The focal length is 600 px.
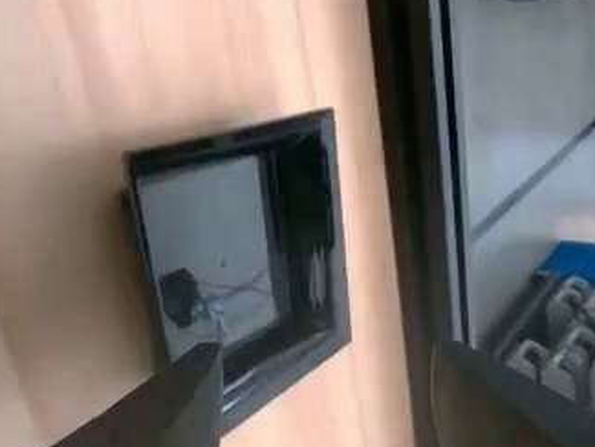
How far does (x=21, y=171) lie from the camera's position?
9.8 cm

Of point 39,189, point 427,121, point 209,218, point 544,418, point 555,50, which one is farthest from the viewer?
point 555,50

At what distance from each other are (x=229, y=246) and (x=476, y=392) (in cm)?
6.8

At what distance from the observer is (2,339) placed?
0.097 meters

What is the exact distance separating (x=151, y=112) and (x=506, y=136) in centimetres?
267.9

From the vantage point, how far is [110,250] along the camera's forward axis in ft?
0.373

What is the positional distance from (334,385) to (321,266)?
4.8cm

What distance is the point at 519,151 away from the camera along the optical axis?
2752mm

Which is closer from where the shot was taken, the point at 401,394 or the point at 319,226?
the point at 319,226

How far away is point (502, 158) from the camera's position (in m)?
2.594

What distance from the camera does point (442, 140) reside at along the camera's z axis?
0.608 ft

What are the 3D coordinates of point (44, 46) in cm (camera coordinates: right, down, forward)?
(-4.3, -3.0, 10.1)

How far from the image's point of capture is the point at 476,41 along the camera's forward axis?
228.7cm

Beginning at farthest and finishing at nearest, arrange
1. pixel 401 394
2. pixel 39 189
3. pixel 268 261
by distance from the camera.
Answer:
pixel 401 394
pixel 268 261
pixel 39 189

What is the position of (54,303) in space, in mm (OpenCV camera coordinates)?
(-44, 14, 104)

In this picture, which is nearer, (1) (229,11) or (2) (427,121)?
(1) (229,11)

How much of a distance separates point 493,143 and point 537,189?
668 mm

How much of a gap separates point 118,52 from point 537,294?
3.153 metres

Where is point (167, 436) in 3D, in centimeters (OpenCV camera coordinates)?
(-1.5, 2.4, 6.6)

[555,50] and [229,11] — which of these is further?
[555,50]

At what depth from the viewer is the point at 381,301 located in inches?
8.01

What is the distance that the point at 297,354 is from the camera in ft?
0.475

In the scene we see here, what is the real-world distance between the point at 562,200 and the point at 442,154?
348.7 centimetres
